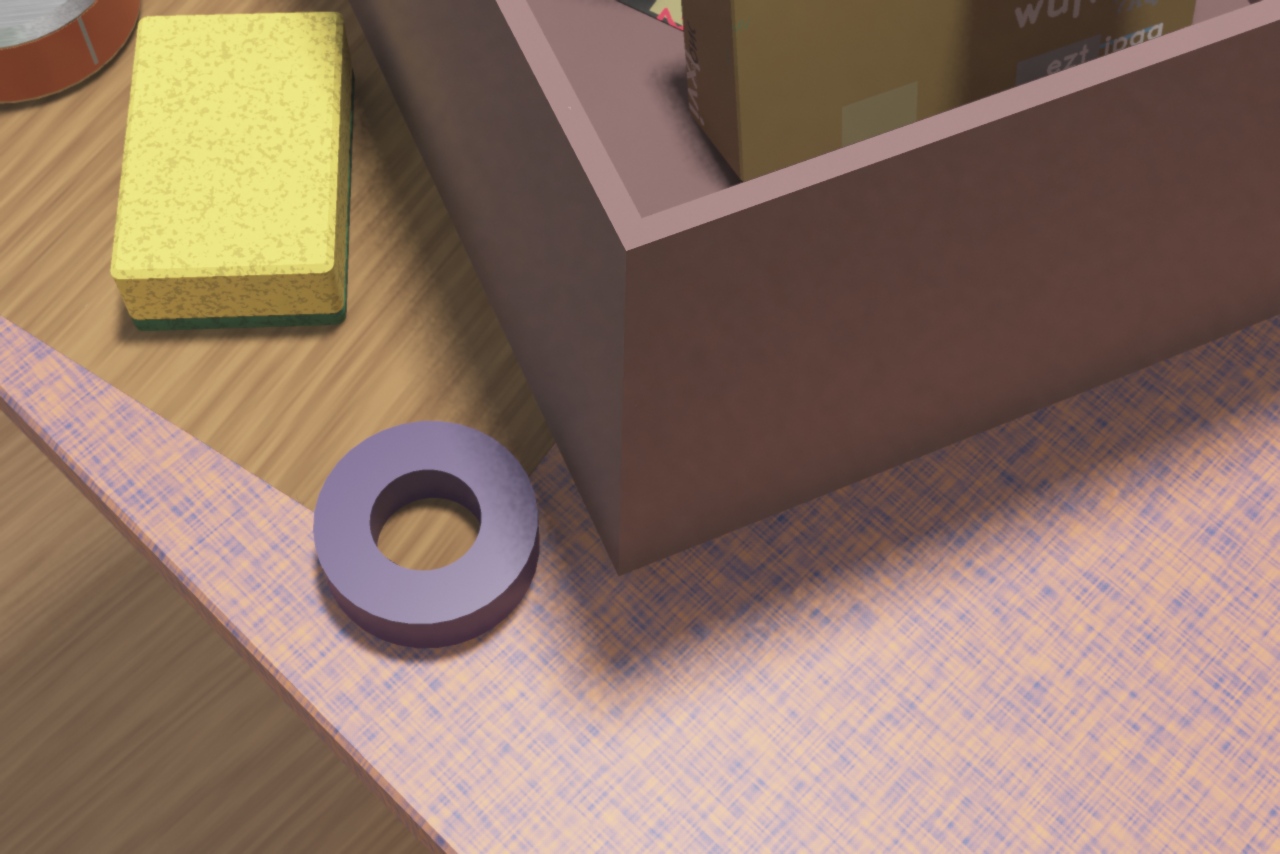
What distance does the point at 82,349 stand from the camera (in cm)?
53.8

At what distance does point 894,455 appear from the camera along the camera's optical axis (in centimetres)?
51.6

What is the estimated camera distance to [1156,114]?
402 millimetres

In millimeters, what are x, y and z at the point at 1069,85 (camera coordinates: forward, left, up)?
(378, -95, 75)

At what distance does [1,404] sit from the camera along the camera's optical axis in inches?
21.50

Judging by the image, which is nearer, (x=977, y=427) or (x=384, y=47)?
(x=977, y=427)

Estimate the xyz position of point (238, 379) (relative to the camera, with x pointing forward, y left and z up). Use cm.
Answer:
(53.4, 12.5, 1.5)

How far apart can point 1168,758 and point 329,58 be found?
0.33m

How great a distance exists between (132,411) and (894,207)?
0.26 meters

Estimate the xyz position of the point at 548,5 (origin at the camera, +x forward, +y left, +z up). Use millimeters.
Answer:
(604, 32, 148)

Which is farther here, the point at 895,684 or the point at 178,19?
the point at 178,19

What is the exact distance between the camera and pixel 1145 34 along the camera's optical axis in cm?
58.5

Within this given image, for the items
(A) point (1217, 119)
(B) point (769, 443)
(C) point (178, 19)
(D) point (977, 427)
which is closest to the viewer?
(A) point (1217, 119)

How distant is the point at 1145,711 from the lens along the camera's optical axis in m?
0.49

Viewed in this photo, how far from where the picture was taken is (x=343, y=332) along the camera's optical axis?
54.2cm

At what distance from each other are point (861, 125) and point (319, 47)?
17.8 cm

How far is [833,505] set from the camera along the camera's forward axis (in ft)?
1.70

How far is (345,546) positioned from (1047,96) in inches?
9.09

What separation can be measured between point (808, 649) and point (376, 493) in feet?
0.43

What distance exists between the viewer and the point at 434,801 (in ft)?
1.55

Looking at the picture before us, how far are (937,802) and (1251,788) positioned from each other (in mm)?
88

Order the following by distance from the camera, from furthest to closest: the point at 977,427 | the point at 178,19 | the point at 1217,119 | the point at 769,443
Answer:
the point at 178,19, the point at 977,427, the point at 769,443, the point at 1217,119

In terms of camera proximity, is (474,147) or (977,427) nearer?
(474,147)
